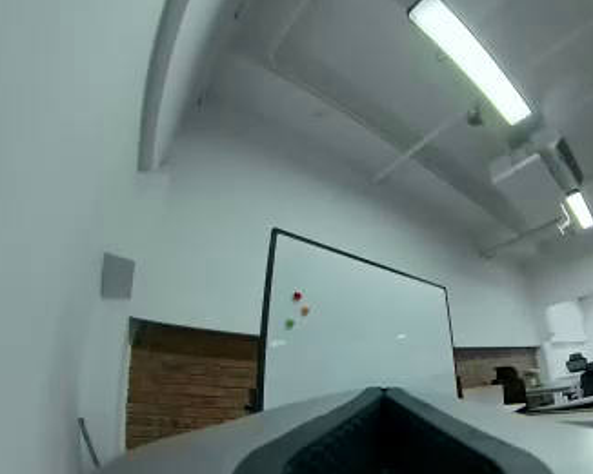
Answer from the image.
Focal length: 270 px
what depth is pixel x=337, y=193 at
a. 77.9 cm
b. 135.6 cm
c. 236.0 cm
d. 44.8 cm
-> c
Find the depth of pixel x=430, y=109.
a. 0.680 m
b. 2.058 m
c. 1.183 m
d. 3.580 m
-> b
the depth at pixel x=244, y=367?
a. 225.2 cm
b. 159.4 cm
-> b
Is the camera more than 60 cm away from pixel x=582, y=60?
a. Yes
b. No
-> a
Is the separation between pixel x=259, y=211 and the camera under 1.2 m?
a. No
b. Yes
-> a
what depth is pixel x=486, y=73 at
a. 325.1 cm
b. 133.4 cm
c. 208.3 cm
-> b
